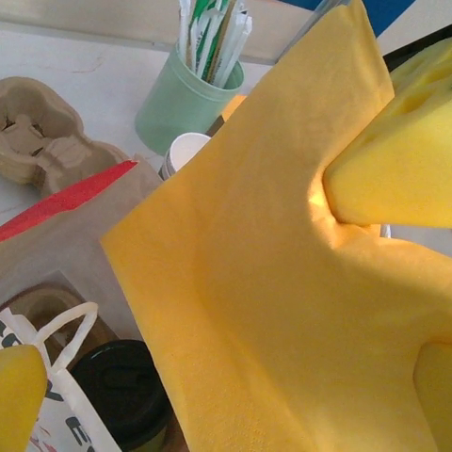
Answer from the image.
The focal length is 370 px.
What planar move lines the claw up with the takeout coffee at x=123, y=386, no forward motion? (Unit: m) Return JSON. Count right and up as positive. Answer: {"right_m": -0.077, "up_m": -0.159}
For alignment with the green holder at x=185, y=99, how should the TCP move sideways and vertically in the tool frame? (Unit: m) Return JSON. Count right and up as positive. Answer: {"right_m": -0.054, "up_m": 0.011}
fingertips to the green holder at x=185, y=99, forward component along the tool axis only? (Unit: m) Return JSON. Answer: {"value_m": 0.443}
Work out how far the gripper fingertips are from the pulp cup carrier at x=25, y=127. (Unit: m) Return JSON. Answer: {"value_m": 0.446}
